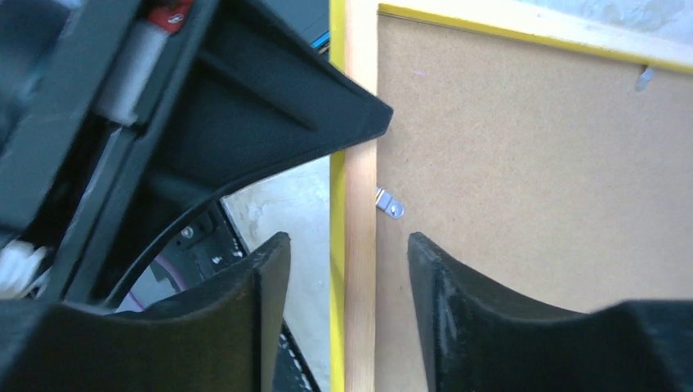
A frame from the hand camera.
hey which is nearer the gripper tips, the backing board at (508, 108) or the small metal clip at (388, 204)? the small metal clip
